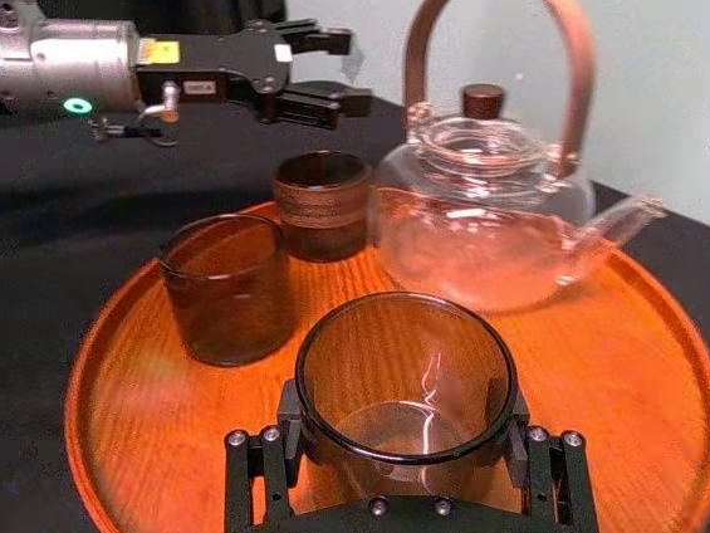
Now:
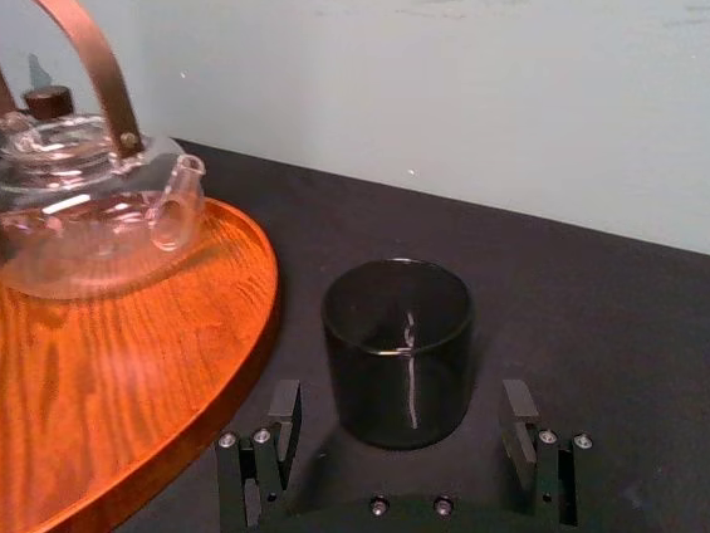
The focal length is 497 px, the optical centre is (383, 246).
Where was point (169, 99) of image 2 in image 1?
hidden
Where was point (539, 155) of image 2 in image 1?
out of view
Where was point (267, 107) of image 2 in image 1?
[622, 127]
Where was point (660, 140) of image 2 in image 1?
out of view
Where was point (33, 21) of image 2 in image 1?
[366, 6]
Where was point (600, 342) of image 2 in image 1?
out of view
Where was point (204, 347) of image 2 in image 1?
[624, 418]
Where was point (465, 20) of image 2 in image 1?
out of view
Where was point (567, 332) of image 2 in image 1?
out of view
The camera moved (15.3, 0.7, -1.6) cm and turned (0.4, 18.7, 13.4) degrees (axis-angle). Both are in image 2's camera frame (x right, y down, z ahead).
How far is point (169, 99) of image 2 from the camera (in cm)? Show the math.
In image 1: hidden, so can't triangulate
Depth ≈ 59.3 cm
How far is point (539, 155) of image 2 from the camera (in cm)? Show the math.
In image 1: out of view, so can't triangulate
Depth ≈ 37.7 cm
